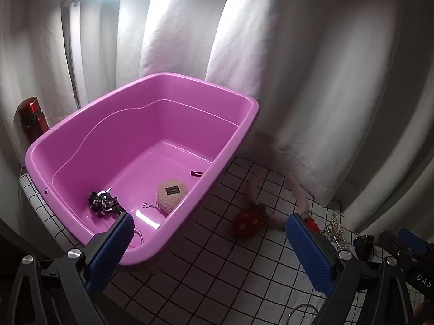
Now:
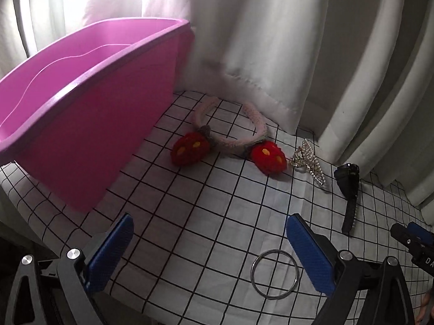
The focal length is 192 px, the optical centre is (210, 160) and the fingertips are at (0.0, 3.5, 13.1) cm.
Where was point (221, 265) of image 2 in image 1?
[266, 316]
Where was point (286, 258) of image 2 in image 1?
[312, 309]
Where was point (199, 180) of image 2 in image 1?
[252, 249]
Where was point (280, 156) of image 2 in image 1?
[316, 230]
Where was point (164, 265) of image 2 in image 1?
[224, 317]
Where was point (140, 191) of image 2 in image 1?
[204, 257]
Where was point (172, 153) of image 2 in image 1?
[233, 227]
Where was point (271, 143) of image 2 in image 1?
[310, 221]
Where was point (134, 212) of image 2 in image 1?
[198, 274]
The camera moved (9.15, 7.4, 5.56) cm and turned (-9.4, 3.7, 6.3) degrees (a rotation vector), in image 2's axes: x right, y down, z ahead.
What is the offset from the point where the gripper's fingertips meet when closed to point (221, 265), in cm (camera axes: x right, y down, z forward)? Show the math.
Same point in image 1: (266, 316)
Lens distortion: too large to triangulate
Depth by eye: about 22.6 cm
Right of the camera: about 1.3 cm
Down from the camera: about 13.9 cm
Offset = (right, down, depth) - fingertips = (1.3, 13.9, 22.6) - (0.0, 3.5, 13.1) = (1.3, 10.4, 9.5) cm
If I closed now, would that point be between the fingertips? no
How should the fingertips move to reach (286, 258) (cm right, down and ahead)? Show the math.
Same point in image 1: (312, 309)
Lens distortion: too large to triangulate
Depth by eye: about 23.8 cm
Right of the camera: about 11.0 cm
Down from the camera: about 14.2 cm
Offset = (right, down, depth) - fingertips = (11.0, 14.2, 23.8) - (0.0, 3.5, 13.1) = (11.0, 10.7, 10.7) cm
If I closed now, would that point be between the fingertips? no
